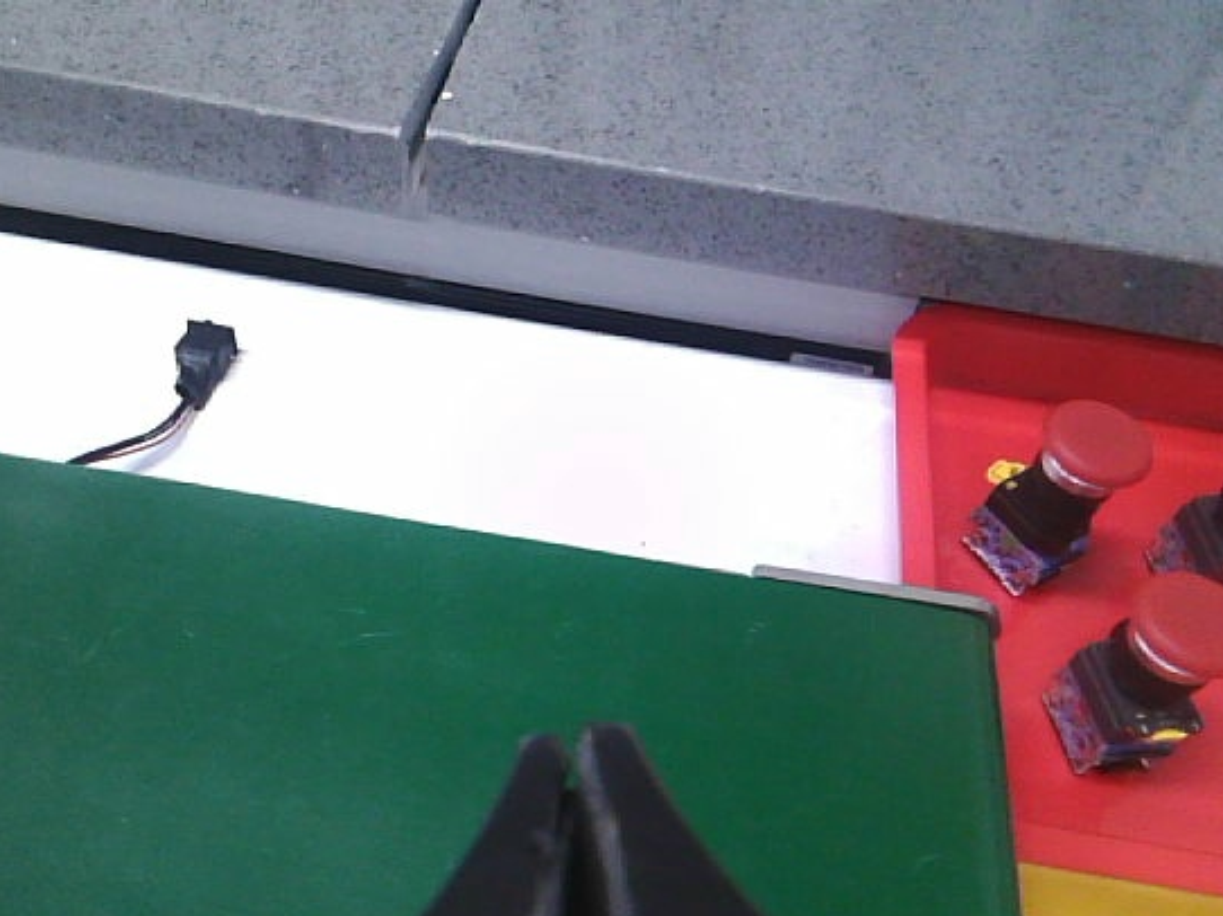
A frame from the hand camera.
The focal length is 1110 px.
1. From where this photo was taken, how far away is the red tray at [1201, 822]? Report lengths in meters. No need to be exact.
0.39 m
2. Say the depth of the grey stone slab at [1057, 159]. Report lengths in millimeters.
466 mm
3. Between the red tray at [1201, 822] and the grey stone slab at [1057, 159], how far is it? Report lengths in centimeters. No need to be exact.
27 cm
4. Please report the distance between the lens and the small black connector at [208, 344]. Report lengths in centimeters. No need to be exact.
48 cm
